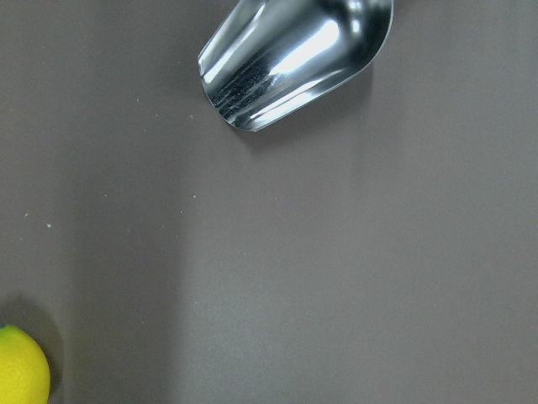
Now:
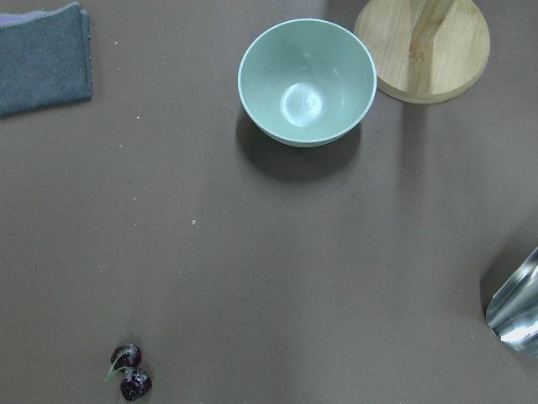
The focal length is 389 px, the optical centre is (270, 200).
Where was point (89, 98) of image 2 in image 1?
out of view
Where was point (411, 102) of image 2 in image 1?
out of view
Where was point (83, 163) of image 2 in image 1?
out of view
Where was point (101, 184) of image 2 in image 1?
out of view
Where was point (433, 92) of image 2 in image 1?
out of view
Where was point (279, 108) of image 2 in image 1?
out of view
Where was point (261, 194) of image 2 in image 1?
out of view
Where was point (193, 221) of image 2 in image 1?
out of view
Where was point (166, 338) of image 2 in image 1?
out of view
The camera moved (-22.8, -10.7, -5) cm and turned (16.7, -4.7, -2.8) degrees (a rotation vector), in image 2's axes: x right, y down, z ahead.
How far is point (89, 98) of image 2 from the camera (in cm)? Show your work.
Same point in image 1: out of view, so can't triangulate
Depth ≈ 44.3 cm
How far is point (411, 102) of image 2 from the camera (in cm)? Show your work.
Same point in image 1: out of view, so can't triangulate
Depth ≈ 42.5 cm
